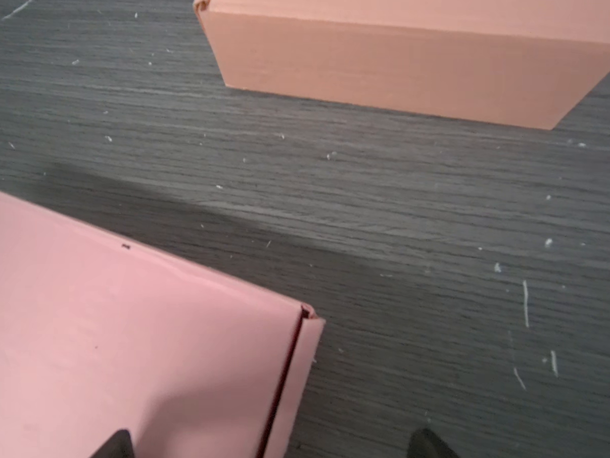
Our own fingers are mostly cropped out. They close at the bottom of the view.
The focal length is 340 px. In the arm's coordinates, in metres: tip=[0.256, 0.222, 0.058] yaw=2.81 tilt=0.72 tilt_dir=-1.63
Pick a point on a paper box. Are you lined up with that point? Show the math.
Paper box: pixel (479, 32)
Spot straight below the gripper: (273, 441)
Error right in the image ≈ 0.070 m
Error up in the image ≈ 0.119 m
Image right, in the arm's axes = (cos(yaw), sin(yaw)) = (cos(2.81), sin(2.81)) = (-0.946, 0.326)
Image up, in the arm's axes = (-sin(yaw), cos(yaw)) = (-0.326, -0.946)
Move = error right × image right + error up × image up = 0.070 × (-0.946, 0.326) + 0.119 × (-0.326, -0.946) = (-0.105, -0.090) m
Goal = tip + move = (0.256, 0.222) + (-0.105, -0.090) = (0.151, 0.132) m
Length of the move = √((-0.105)² + (-0.090)²) = 0.138 m
Lined up (within 0.02 m)? 0.138 ≥ 0.02, so no
